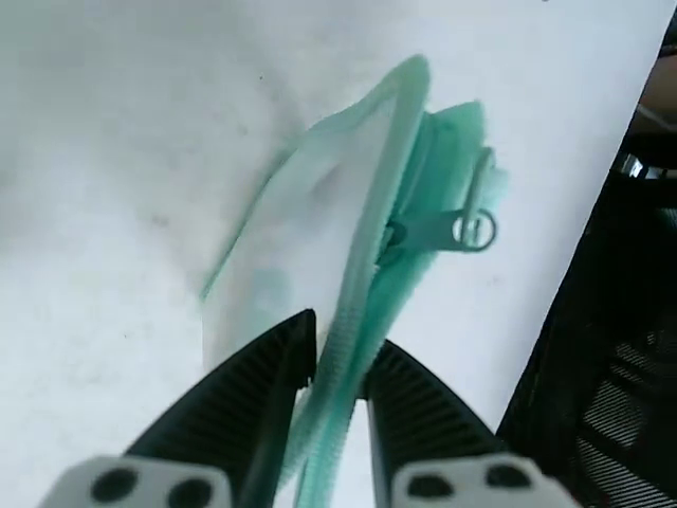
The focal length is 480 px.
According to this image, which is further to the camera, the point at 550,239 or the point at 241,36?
the point at 550,239

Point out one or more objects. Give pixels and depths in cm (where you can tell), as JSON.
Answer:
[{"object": "white counter", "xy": [106, 105], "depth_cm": 24.0}, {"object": "teal zipper slider", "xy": [468, 229]}, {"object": "translucent teal mesh pouch", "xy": [316, 211]}]

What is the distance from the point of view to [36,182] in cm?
23.3

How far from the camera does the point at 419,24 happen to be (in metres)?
0.327

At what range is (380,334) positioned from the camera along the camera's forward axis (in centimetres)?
11.8

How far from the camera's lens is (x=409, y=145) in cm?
12.4

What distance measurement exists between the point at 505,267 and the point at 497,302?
3.7cm

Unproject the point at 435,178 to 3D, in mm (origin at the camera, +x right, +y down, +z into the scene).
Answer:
(23, -20, 125)

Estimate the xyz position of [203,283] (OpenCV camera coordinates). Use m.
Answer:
(-0.090, 0.018, 0.297)

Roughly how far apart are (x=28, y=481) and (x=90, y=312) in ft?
0.360

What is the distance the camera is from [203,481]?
72 millimetres

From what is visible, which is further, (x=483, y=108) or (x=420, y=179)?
(x=483, y=108)

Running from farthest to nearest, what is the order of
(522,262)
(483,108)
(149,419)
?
(522,262) → (483,108) → (149,419)

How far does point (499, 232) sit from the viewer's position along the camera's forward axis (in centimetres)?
44.4

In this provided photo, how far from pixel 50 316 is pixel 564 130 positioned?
0.436m

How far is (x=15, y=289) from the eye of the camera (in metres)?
0.242

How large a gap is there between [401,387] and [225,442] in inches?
1.51

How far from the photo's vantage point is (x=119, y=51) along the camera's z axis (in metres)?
0.236
